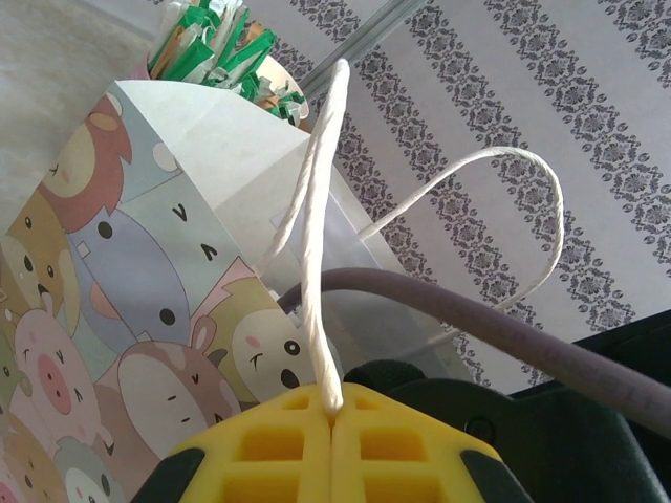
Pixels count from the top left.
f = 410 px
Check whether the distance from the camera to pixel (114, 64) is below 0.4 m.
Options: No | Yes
No
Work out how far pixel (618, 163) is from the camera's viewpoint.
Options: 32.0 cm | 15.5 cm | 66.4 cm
66.4 cm
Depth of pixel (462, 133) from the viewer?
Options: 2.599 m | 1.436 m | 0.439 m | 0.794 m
0.794 m
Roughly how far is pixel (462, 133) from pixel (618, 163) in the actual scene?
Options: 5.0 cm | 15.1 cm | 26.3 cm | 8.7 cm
26.3 cm
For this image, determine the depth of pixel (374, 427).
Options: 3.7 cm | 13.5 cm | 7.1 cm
7.1 cm
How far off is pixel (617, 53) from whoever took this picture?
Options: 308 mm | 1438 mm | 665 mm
665 mm
